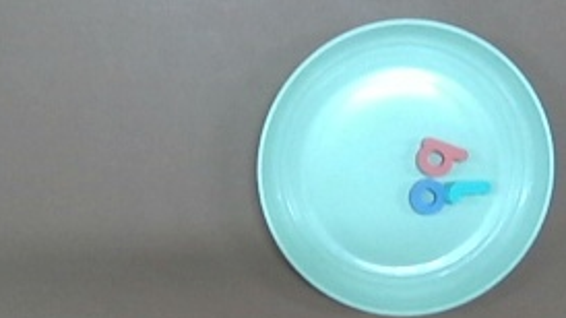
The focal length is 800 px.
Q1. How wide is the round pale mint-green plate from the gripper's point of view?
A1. Roughly 197 mm

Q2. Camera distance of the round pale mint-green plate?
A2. Roughly 557 mm

